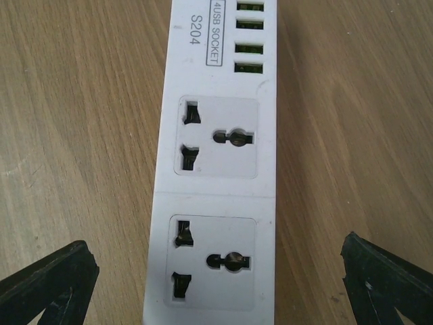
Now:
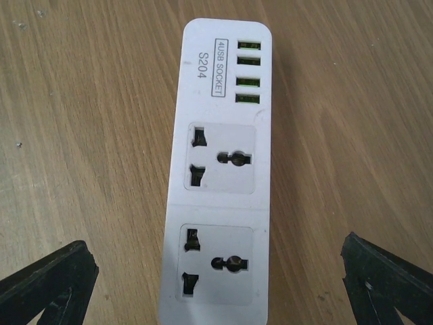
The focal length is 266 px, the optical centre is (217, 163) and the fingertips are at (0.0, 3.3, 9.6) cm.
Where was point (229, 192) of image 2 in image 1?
[227, 177]
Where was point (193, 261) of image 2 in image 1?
[184, 259]
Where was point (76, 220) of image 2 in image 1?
[54, 212]
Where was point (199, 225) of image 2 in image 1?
[192, 216]
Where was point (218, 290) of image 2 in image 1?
[214, 293]
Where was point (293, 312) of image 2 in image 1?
[303, 316]
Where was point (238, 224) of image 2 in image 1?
[238, 214]
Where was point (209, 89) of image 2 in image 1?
[203, 57]
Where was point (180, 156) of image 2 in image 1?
[170, 135]
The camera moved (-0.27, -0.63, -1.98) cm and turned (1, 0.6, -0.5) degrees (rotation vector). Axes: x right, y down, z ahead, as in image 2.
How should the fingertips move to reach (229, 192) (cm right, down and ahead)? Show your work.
In image 1: (227, 177)
Lens distortion: small
Without the rotation = (227, 177) rotated by (-1, -0.6, 0.5) degrees = (224, 182)
Disparity in y = 182 - 192 = -10 px
Pixels from centre = 182 - 163 = 19 px
Depth = (focal length * move down - pixels from centre * move ahead) / disparity = (266 * (-0.63) - 19 * (-1.98)) / (-10) = (-167.58 - (-37.62)) / (-10) = -129.96 / (-10) = 13.0 cm
Right of the camera = (x - centre x) * depth / focal length = (229 - 217) * 13.0 / 266 = 0.6 cm
Down from the camera = (y - centre y) * depth / focal length = (192 - 163) * 13.0 / 266 = 1.4 cm
From the fingertips = (right, down, depth) - fingertips = (0.6, 1.4, 13.0) - (0.0, 3.3, 9.6) = (0.6, -1.9, 3.4) cm
Between the fingers? no
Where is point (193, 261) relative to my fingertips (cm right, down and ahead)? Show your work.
In image 1: (184, 259)
Lens distortion: small
Without the rotation = (184, 259) rotated by (-1, -0.6, 0.5) degrees = (180, 264)
Disparity in x = 180 - 193 = -13 px
Pixels from centre = 180 - 217 = -37 px
Depth = (focal length * move right - pixels from centre * move ahead) / disparity = (266 * (-0.27) - (-37) * (-1.98)) / (-13) = (-71.82 - 73.26) / (-13) = -145.08 / (-13) = 11.2 cm
Right of the camera = (x - centre x) * depth / focal length = (193 - 217) * 11.2 / 266 = -1.0 cm
Down from the camera = (y - centre y) * depth / focal length = (261 - 163) * 11.2 / 266 = 4.1 cm
From the fingertips = (right, down, depth) - fingertips = (-1.0, 4.1, 11.2) - (0.0, 3.3, 9.6) = (-1.0, 0.8, 1.6) cm
Between the fingers? maybe
